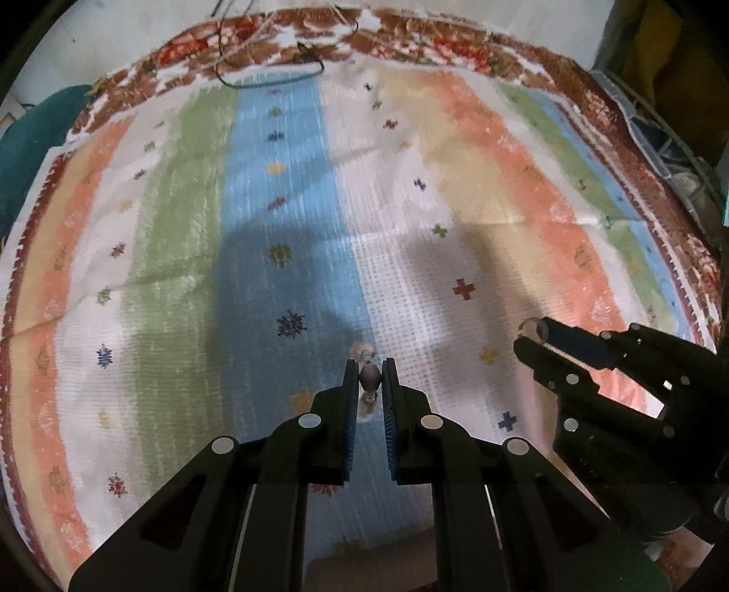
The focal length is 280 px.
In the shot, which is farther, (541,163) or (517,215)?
(541,163)

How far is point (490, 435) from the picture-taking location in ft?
0.60

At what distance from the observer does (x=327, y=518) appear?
15.0 cm

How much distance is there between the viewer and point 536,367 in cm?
13.4

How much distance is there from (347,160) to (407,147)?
74mm

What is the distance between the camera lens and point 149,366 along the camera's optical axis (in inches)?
6.70

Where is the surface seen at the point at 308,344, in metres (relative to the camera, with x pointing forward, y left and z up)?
(0.198, 0.044, -0.032)

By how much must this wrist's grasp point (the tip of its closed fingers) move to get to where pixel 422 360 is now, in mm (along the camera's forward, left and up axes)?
(70, -39, -10)

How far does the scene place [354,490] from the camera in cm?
16.1

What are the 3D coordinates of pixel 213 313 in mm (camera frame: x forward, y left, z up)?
(197, 123, -11)

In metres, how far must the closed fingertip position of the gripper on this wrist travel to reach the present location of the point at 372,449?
0.08

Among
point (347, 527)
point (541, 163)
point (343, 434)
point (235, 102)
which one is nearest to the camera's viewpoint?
point (343, 434)

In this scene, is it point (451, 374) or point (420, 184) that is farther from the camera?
point (420, 184)

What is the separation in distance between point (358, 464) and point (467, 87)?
1.975ft

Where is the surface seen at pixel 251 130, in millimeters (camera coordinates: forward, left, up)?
(280, 147, 211)

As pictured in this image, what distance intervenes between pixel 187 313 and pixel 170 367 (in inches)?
1.83

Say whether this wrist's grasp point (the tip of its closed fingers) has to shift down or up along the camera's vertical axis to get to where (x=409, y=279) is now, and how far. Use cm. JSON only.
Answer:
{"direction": "up", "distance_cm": 5.2}

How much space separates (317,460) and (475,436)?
159mm

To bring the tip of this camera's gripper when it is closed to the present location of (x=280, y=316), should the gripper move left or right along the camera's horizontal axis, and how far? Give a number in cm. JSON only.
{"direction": "left", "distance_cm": 6.7}

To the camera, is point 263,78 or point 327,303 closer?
point 327,303

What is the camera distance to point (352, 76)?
0.35 m

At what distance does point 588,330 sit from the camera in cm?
23.4

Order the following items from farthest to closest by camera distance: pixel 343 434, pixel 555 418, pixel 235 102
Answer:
1. pixel 235 102
2. pixel 555 418
3. pixel 343 434

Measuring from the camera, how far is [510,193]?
0.28m

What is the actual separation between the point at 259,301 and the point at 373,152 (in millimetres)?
198

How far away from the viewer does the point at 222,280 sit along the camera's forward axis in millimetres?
207
